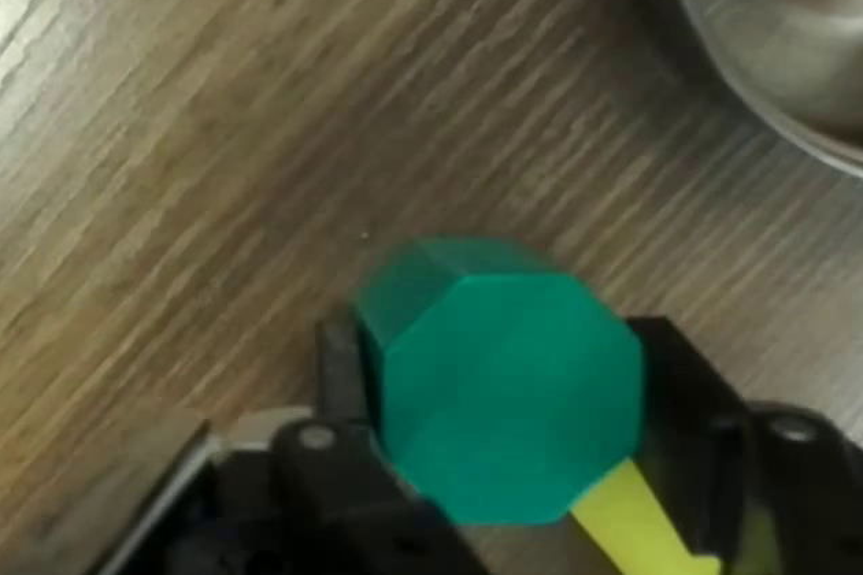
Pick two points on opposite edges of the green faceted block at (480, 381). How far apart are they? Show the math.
True span ≈ 4.0 cm
Edges: (376, 381), (641, 381)
Span in pixels = 641 - 376 = 265 px
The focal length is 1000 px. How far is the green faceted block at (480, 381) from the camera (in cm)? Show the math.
Distance = focal length · true span / span in pixels = 1000 · 4.0 / 265 = 15.1 cm
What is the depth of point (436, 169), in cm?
18.6
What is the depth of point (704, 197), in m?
0.191
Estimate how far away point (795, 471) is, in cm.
11.7
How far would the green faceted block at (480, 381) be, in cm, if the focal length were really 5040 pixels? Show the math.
Distance = focal length · true span / span in pixels = 5040 · 4.0 / 265 = 76.1 cm
